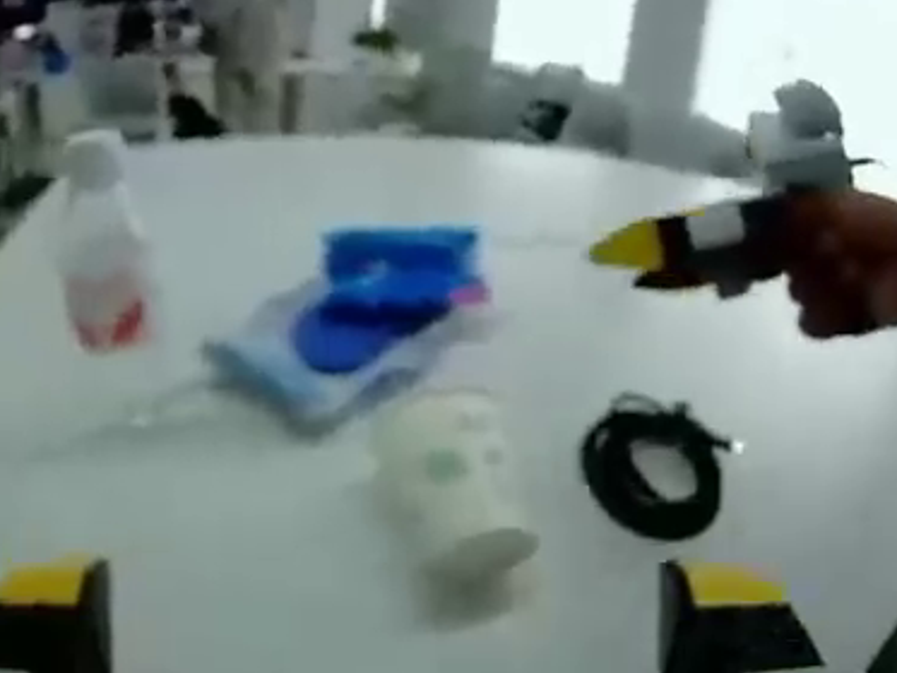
Going by the image alone, is the paper cup located at column 441, row 448 on the right or the left of the white bottle located at column 104, row 255?
Answer:
right
From what you can see, is the paper cup located at column 441, row 448 too wide to fit between fingers opened to 10 cm? (Y/N)
Answer:
N
Which vertical direction in the frame gets the paper cup located at column 441, row 448 over to the white bottle located at column 104, row 255?
Answer:
up
